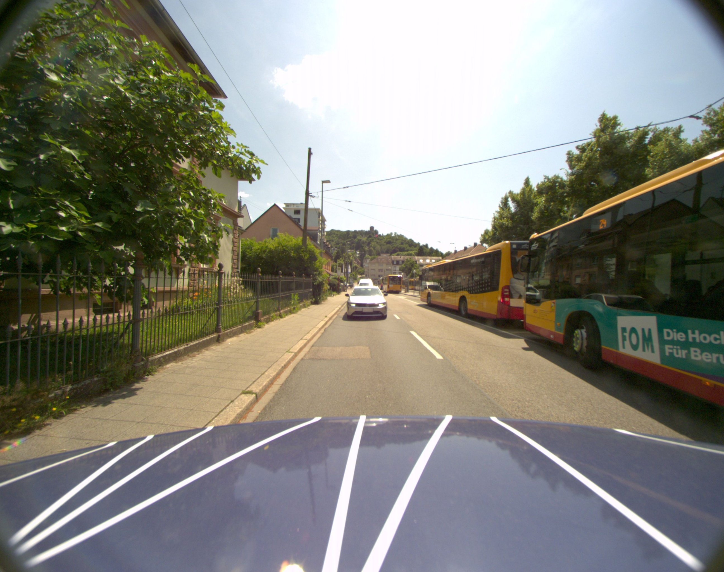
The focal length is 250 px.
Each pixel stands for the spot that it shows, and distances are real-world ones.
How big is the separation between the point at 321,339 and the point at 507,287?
20.6 feet

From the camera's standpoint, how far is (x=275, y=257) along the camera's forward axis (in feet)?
52.4

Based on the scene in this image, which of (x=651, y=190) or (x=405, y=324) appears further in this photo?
(x=405, y=324)

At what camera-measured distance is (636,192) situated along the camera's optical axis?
3771 millimetres

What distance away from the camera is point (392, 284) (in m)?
44.5

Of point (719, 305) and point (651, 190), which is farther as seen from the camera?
point (651, 190)

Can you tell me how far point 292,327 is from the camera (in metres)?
8.54

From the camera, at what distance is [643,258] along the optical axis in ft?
20.4

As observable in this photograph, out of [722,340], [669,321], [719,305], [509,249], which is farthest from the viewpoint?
[509,249]

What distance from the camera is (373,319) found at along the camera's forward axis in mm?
10409

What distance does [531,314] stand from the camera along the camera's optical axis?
6.61 meters

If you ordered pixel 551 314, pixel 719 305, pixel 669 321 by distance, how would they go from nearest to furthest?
pixel 719 305
pixel 669 321
pixel 551 314

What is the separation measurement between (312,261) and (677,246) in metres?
14.9

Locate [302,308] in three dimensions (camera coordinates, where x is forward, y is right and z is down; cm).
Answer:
(1309, -311, 102)

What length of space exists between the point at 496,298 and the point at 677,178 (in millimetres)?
5992

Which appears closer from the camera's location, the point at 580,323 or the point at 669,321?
the point at 669,321

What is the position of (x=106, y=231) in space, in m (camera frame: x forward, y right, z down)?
(2.96, -2.99, -0.66)

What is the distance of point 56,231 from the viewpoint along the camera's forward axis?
8.19 ft

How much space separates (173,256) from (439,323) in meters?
8.09

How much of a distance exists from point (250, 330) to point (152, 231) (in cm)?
424

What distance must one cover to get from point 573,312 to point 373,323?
21.0 feet

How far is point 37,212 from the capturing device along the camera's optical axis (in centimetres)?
247

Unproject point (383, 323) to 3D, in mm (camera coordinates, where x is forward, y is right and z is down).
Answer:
(9298, 738, 1271)
